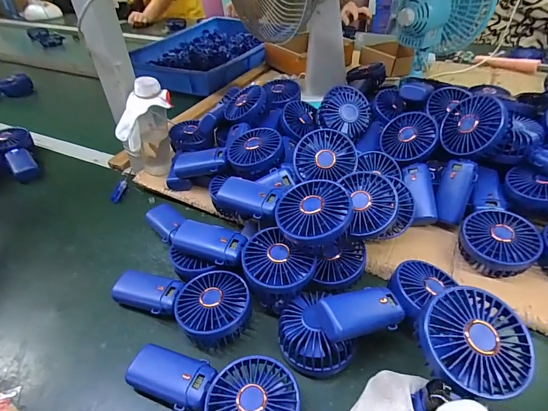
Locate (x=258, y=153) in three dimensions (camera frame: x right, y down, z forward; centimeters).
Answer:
(-2.4, -8.0, 52.4)

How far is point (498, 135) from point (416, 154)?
108 millimetres

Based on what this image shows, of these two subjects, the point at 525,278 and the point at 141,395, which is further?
the point at 525,278

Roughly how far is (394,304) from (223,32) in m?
1.279

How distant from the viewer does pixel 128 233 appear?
550 mm

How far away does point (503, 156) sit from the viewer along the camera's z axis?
1.641ft

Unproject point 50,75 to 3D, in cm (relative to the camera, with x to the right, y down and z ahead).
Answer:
(-97.5, -56.9, 150.3)

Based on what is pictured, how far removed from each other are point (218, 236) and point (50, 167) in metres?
0.506

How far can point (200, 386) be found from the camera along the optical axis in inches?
13.45

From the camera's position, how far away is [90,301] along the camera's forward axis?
0.454 m

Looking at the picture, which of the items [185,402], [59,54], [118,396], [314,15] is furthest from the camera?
[59,54]

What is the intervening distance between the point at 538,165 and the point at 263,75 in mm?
799

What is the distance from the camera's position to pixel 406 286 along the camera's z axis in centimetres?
39.1

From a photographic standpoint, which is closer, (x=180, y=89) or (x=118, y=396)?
(x=118, y=396)

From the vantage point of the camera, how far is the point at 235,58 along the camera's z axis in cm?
103.9

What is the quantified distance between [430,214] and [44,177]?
0.732 metres

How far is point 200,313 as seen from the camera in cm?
39.4

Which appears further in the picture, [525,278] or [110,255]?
[110,255]

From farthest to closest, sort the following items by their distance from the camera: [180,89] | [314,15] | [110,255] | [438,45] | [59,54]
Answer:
1. [59,54]
2. [180,89]
3. [438,45]
4. [314,15]
5. [110,255]

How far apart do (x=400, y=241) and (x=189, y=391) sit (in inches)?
13.15

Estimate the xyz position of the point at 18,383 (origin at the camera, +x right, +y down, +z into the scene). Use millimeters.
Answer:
(-282, 196, 379)

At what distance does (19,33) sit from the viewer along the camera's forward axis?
5.609 ft

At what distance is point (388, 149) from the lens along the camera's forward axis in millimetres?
555
